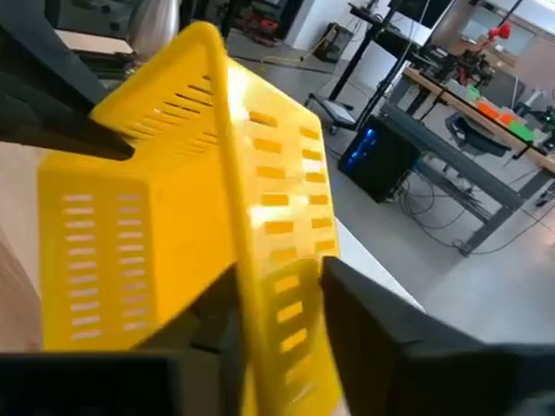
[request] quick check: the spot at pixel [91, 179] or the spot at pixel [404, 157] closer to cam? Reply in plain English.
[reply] Of the spot at pixel [91, 179] and the spot at pixel [404, 157], nearest the camera position is the spot at pixel [91, 179].
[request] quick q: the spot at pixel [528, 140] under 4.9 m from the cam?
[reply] yep
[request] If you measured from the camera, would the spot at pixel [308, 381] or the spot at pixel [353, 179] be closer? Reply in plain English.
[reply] From the camera's viewpoint, the closer of the spot at pixel [308, 381] and the spot at pixel [353, 179] is the spot at pixel [308, 381].
